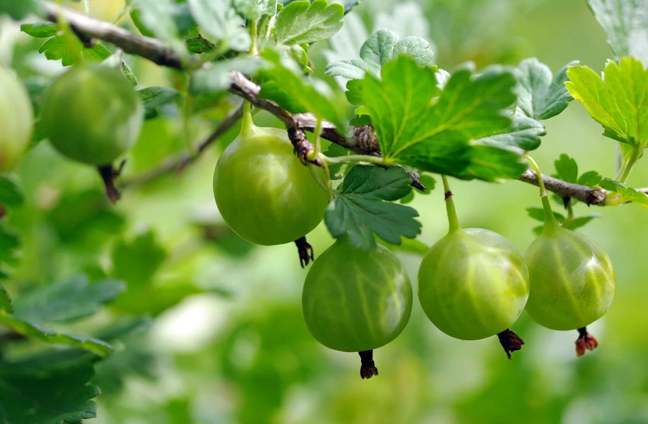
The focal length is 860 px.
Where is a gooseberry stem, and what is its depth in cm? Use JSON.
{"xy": [544, 198], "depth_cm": 18.0}
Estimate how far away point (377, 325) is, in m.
0.158
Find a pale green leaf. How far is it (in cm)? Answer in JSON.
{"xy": [380, 55], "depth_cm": 17.8}
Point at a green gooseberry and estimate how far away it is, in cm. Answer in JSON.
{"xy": [267, 188], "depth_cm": 15.6}
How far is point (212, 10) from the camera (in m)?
0.145
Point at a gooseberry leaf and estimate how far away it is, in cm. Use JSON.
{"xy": [442, 119], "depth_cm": 15.2}
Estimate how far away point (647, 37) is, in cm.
20.5
